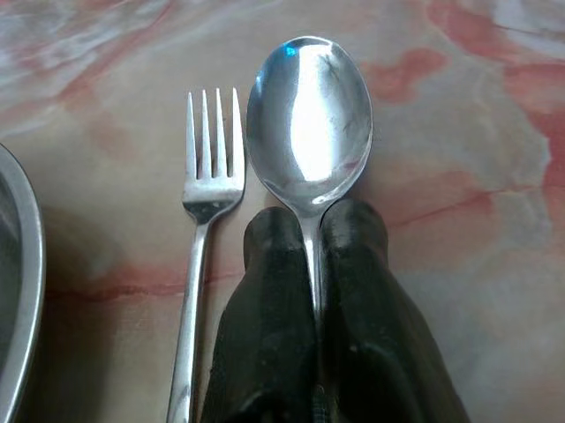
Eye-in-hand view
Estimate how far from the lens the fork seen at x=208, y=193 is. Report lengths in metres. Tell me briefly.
0.128 m from the camera.
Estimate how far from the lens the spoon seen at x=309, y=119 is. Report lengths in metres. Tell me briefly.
0.112 m from the camera.
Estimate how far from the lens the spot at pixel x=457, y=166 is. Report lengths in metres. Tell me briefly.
0.127 m from the camera.
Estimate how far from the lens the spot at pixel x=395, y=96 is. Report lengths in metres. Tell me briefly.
0.150 m from the camera.
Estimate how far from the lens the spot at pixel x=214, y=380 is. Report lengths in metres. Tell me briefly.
0.060 m from the camera.
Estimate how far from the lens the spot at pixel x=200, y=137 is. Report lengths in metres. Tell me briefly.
0.148 m from the camera.
